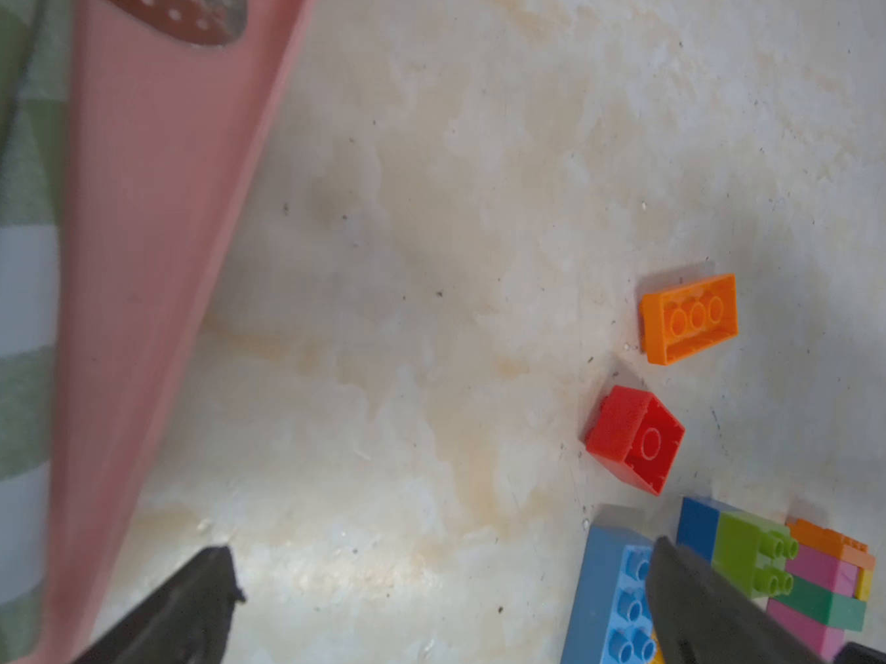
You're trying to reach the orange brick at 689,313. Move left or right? Right
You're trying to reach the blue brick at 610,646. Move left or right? Right
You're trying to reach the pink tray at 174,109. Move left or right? Left
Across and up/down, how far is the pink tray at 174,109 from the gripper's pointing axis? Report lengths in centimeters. Left: 6.6 cm, then up: 8.0 cm
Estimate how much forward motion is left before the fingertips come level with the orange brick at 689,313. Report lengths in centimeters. Around 12.7 cm
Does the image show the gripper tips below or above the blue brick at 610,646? Above
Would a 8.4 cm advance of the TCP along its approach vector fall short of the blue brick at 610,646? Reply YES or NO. NO
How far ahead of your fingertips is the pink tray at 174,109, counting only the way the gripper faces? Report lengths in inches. Around 2.4 in
